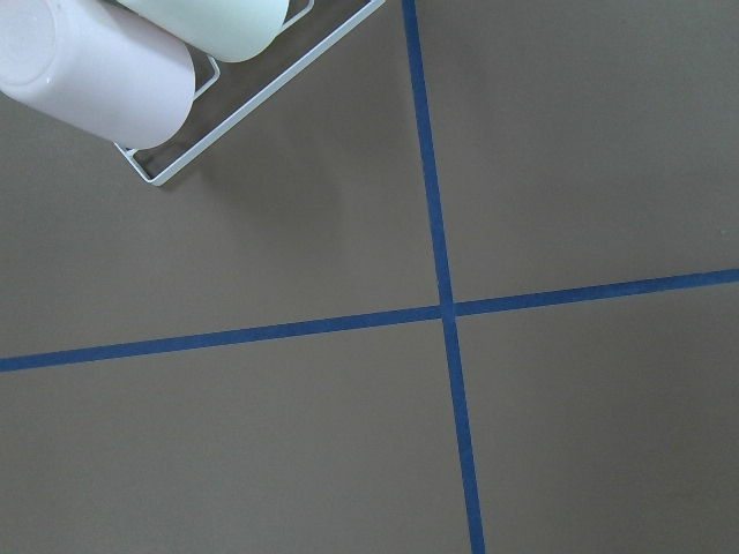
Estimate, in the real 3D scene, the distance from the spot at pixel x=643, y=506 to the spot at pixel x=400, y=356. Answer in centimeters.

Looks like 20.7 centimeters.

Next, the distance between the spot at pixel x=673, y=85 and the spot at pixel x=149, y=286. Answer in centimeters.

The distance is about 41.7 centimeters.

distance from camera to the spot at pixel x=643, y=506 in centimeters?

About 38.8 centimeters from the camera.

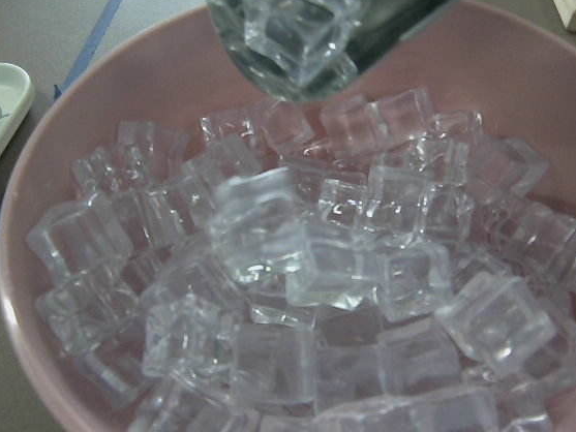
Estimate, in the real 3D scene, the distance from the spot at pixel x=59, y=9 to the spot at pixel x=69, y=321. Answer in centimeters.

Looks like 33.3 centimeters.

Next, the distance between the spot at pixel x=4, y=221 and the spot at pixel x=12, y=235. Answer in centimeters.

The distance is about 0.5 centimeters.

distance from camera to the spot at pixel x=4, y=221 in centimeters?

About 13.9 centimeters from the camera.

